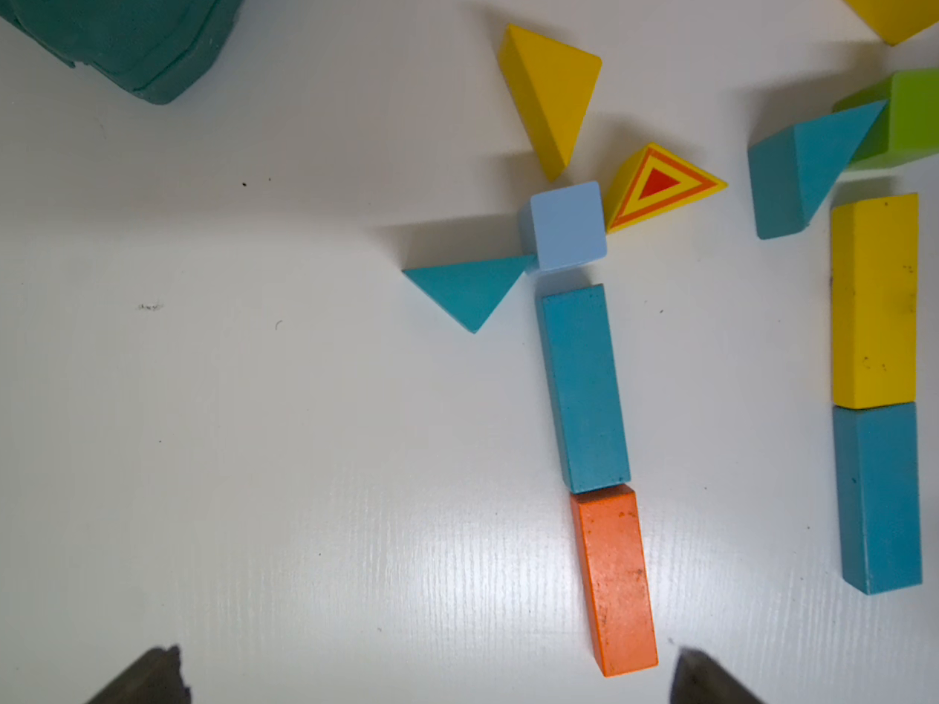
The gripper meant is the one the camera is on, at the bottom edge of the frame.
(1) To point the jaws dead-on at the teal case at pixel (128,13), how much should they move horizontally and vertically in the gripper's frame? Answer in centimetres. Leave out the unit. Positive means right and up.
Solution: [-10.6, 12.1]
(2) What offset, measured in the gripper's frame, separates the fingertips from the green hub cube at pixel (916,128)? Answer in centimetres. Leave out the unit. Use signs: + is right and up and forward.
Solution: [20.2, 8.7, 16.8]
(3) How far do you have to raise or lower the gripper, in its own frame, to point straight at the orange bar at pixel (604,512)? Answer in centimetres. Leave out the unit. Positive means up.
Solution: -6.9
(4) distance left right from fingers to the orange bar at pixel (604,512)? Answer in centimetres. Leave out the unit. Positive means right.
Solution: 8.6
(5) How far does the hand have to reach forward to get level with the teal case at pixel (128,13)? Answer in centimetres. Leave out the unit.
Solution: 15.2
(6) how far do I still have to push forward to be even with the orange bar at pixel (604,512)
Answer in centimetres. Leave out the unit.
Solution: 13.0
